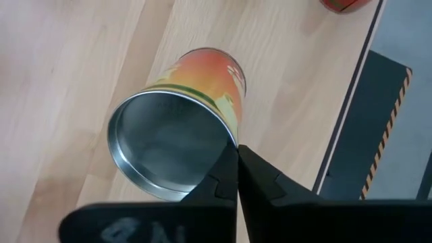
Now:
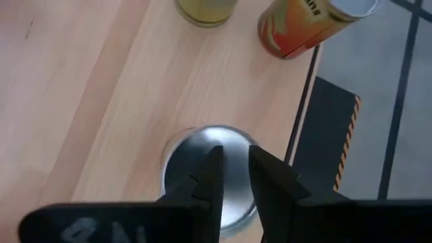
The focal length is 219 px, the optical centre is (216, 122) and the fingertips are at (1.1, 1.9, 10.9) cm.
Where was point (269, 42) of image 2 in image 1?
out of view
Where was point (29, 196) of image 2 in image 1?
[82, 155]
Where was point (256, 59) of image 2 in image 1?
[310, 12]
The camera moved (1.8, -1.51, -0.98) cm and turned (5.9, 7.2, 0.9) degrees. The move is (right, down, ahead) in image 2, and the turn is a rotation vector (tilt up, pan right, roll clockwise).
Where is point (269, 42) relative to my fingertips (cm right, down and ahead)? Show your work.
In image 1: out of view, so can't triangulate
Depth ≈ 23.4 cm
Right of the camera = (x - centre x) · depth / focal length = (269 - 216) · 23.4 / 219 = 5.7 cm
Down from the camera = (y - centre y) · depth / focal length = (42 - 122) · 23.4 / 219 = -8.5 cm
From the fingertips = (right, down, depth) - fingertips = (5.7, -8.5, 23.4) - (1.1, 1.9, 10.9) = (4.6, -10.4, 12.5) cm
Between the fingers? no
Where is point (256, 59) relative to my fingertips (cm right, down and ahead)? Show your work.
In image 1: (310, 12)
Lens distortion: small
Without the rotation = (310, 12) rotated by (-5.9, -7.2, -0.9) degrees = (274, 42)
Disparity in x = 274 - 256 = 18 px
Pixels from centre = 274 - 216 = 58 px
Depth = (focal length · move right - pixels from centre · move ahead) / disparity = (219 · 1.8 - 58 · (-0.98)) / 18 = (394.2 - (-56.84)) / 18 = 451.04 / 18 = 25.1 cm
Right of the camera = (x - centre x) · depth / focal length = (256 - 216) · 25.1 / 219 = 4.6 cm
Down from the camera = (y - centre y) · depth / focal length = (59 - 122) · 25.1 / 219 = -7.2 cm
From the fingertips = (right, down, depth) - fingertips = (4.6, -7.2, 25.1) - (1.1, 1.9, 10.9) = (3.5, -9.1, 14.2) cm
Between the fingers? no
